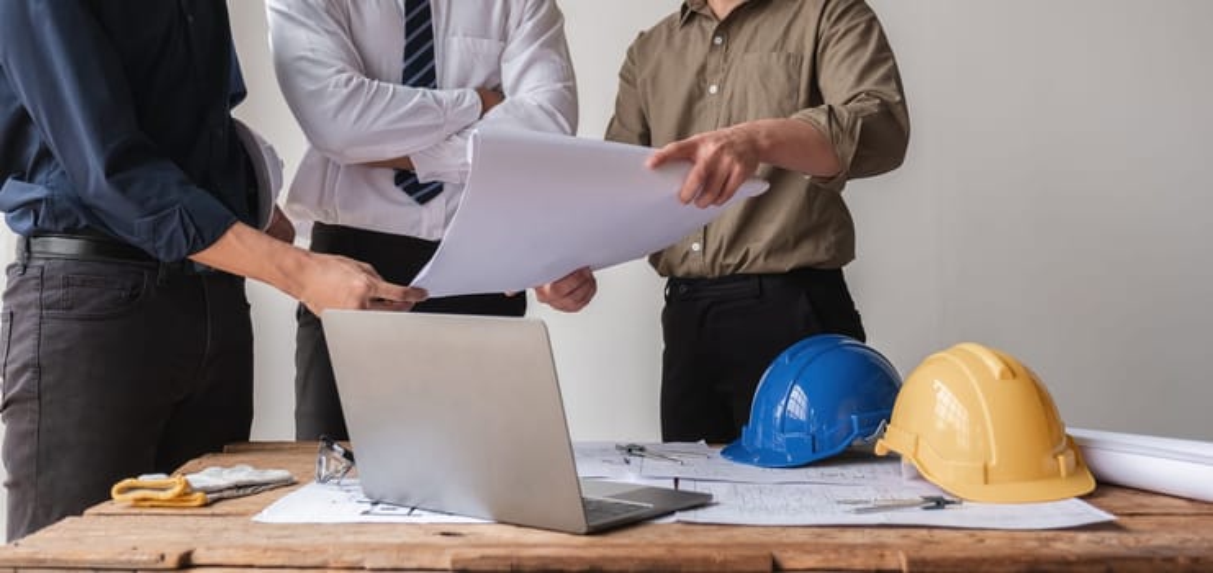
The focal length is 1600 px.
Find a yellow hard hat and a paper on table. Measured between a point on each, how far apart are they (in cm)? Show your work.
Yellow hard hat: at (984, 429), depth ≈ 194.4 cm
Paper on table: at (847, 500), depth ≈ 190.2 cm
Offset across the image ≈ 19.1 cm
Depth offset = 194.4 - 190.2 = 4.2 cm
Total distance = sqrt(offset across the image^2 + depth offset^2) = sqrt(19.1^2 + 4.2^2) = 19.6 cm
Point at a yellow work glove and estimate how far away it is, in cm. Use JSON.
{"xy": [197, 487], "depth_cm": 192.6}
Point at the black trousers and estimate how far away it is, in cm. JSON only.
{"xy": [392, 269], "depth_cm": 259.5}
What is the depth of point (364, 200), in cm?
258.4
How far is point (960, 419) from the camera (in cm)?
196.5
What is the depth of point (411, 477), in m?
1.874
